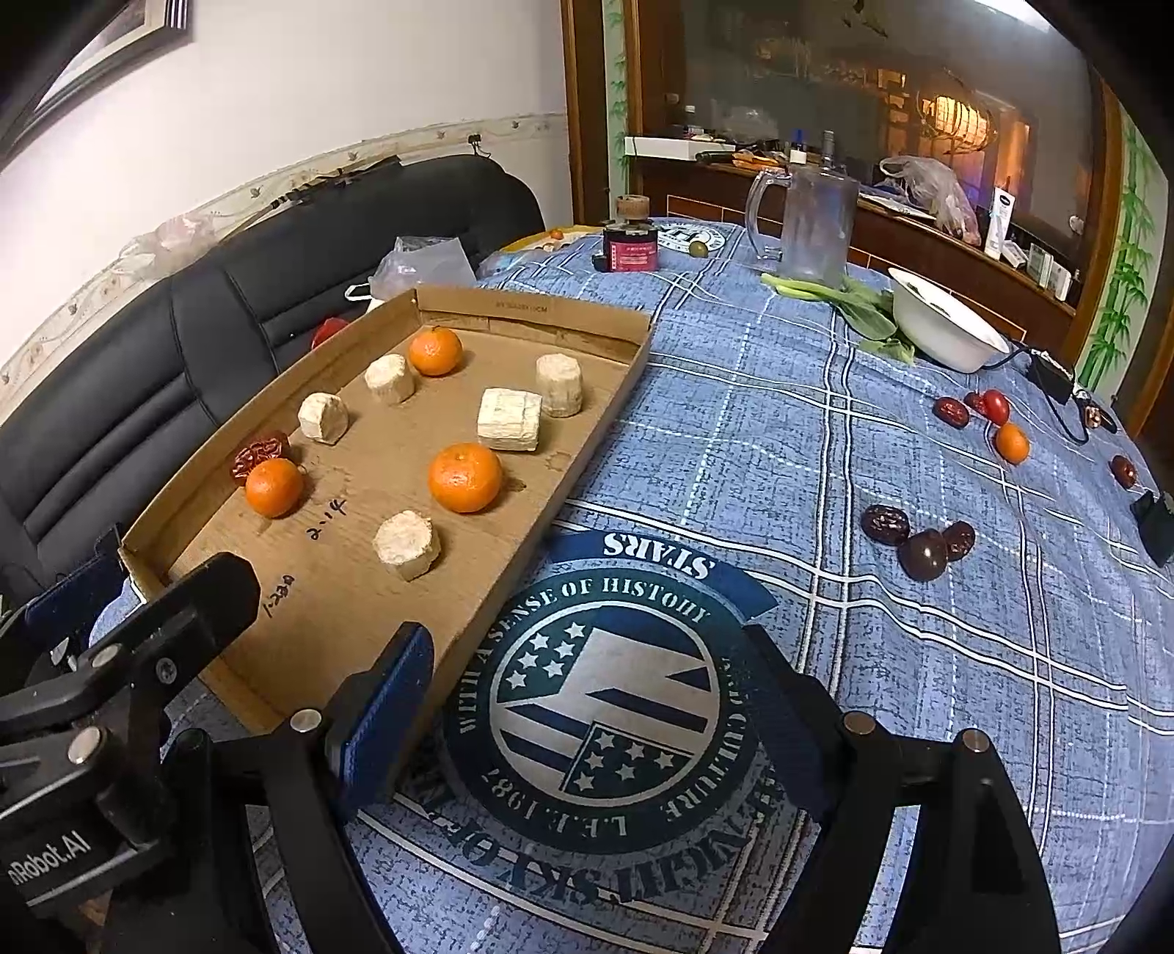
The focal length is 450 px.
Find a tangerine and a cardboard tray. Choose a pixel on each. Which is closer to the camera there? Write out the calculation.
Tangerine: pixel (467, 478), depth ≈ 19.8 cm
Cardboard tray: pixel (323, 627), depth ≈ 16.9 cm
Comparison: 16.9 < 19.8
Answer: cardboard tray
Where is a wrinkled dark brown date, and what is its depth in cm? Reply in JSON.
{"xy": [886, 525], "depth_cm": 18.8}
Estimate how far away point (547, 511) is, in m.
0.183
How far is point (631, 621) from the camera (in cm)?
17.7
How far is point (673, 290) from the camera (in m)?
0.381
